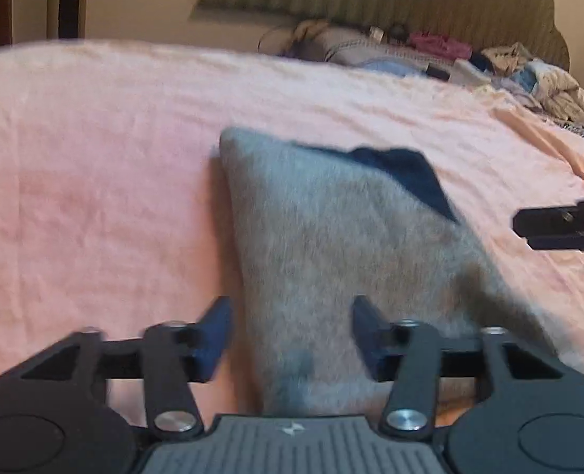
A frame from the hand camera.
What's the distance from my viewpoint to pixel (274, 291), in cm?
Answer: Around 20.5 centimetres.
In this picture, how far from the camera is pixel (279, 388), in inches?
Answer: 6.4 inches, roughly.
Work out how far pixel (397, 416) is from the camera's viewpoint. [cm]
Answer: Somewhere near 6.3 centimetres.
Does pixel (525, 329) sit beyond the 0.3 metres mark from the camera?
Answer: No.
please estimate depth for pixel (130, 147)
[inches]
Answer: Somewhere near 13.8 inches.
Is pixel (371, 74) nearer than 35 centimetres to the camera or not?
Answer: No.
